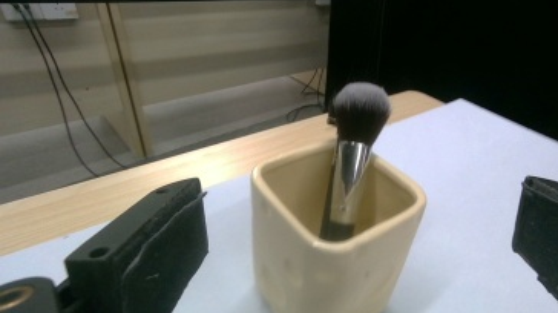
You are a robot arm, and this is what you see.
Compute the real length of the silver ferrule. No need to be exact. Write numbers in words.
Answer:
fifty millimetres
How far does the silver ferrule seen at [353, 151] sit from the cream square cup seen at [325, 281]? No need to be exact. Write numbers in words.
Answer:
eighty millimetres
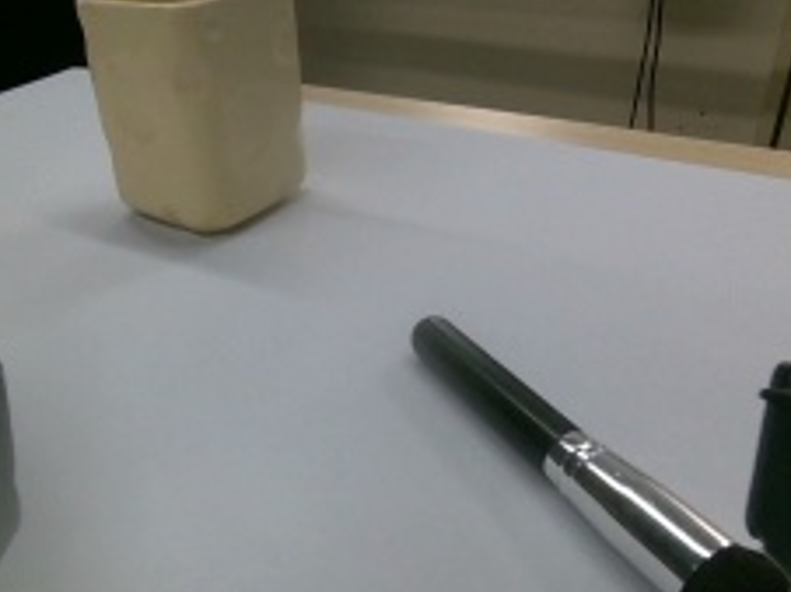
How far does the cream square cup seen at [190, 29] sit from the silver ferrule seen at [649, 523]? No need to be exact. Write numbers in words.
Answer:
two hundred fifty-four millimetres
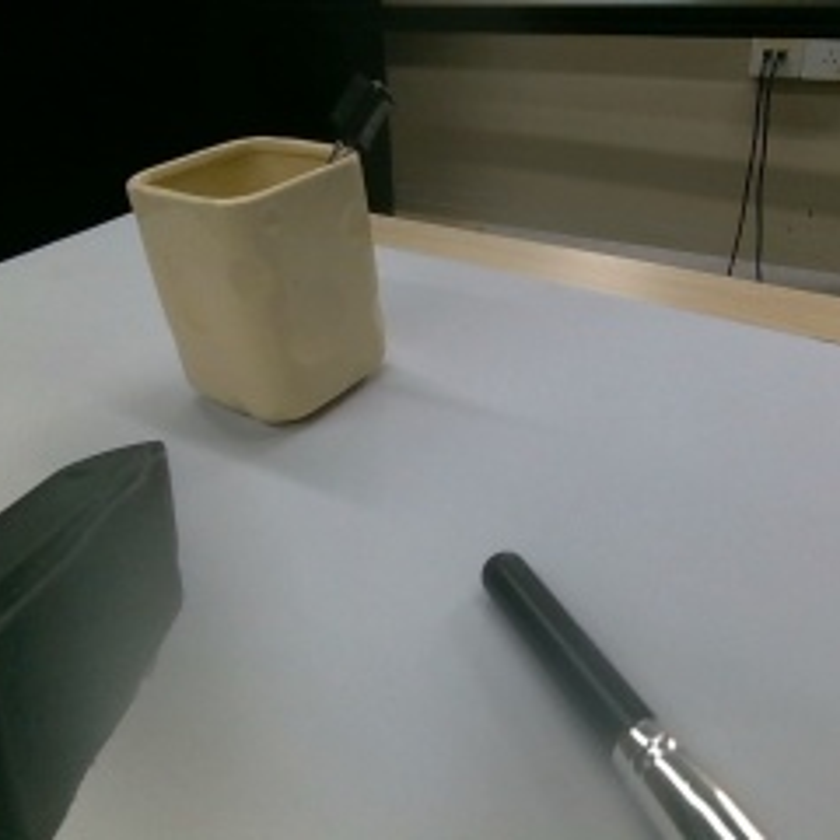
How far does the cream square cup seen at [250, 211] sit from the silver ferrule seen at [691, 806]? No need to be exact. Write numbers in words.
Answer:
two hundred forty-five millimetres
